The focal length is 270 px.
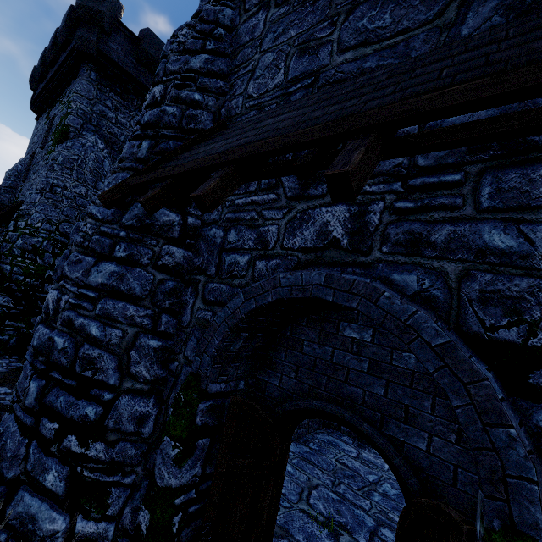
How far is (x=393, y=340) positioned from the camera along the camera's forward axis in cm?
320

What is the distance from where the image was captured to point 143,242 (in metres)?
4.25

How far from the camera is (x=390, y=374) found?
10.3 feet

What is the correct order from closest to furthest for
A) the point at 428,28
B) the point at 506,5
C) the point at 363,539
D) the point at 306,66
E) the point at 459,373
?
the point at 459,373
the point at 506,5
the point at 428,28
the point at 306,66
the point at 363,539

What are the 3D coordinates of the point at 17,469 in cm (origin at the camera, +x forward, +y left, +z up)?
(362, 339, -266)

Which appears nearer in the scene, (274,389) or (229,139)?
(229,139)

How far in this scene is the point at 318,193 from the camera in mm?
3100

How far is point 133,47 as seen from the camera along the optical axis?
14.4 meters

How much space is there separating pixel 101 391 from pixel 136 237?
7.37 feet

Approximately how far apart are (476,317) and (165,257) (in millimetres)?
3889

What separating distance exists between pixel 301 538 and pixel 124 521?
3.28 meters

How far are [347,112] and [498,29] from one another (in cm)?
138

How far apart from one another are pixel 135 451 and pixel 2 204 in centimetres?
2137

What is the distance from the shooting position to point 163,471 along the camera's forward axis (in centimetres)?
327

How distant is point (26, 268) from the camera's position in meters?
11.3

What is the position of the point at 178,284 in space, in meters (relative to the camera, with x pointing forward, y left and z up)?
(4.20, 1.44, -0.22)

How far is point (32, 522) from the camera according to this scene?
3.33m

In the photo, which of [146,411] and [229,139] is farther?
[146,411]

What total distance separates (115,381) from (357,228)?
374cm

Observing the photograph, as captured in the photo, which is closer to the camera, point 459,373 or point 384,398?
point 459,373

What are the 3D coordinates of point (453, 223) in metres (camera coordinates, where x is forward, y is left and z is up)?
(2.21, -1.49, 0.38)

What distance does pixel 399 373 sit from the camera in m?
3.08

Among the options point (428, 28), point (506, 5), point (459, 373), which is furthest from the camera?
point (428, 28)
